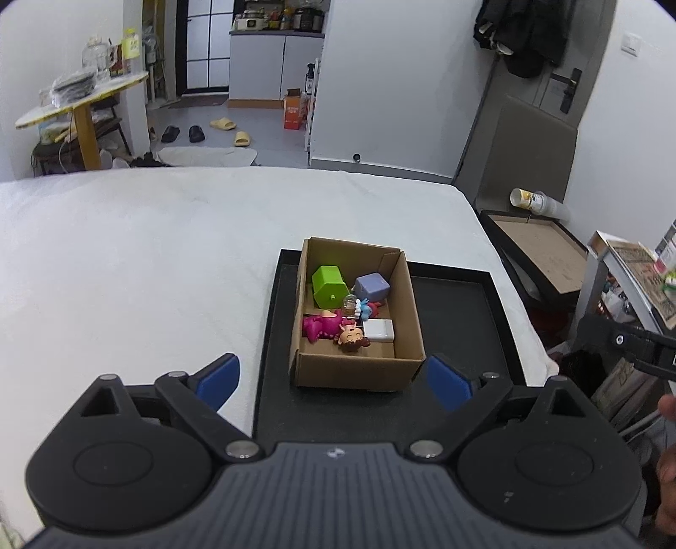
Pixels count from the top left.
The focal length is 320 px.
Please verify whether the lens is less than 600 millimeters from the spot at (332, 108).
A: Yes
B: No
B
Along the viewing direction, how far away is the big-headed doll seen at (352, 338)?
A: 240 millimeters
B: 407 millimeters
B
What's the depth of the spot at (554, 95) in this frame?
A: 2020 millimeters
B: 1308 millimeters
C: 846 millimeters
C
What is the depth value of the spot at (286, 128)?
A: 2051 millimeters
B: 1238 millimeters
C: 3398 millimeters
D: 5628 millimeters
A
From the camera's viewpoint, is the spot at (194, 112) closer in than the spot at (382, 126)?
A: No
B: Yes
A
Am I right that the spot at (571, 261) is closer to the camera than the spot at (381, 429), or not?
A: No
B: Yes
A
